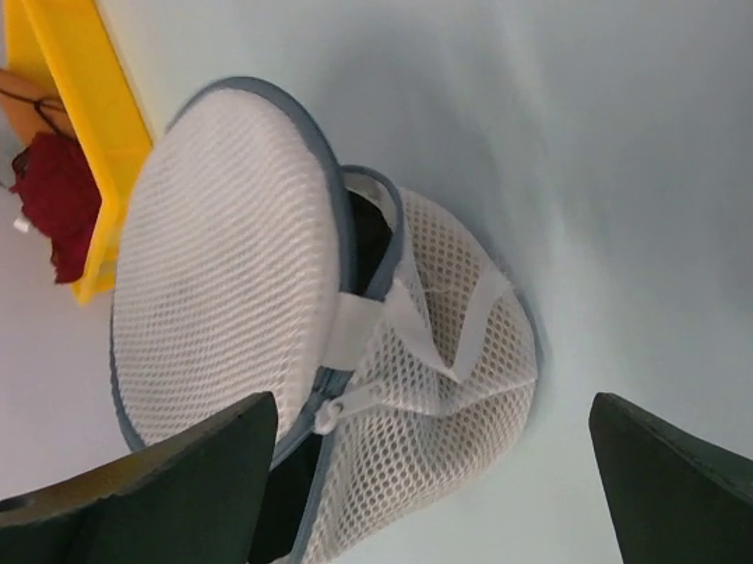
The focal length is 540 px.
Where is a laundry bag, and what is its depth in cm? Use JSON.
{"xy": [390, 337], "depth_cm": 19.2}
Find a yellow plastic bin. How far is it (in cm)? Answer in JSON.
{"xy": [60, 48], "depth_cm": 49.2}
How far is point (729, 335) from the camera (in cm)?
19.2
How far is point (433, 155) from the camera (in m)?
0.271
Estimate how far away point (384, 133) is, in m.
0.292
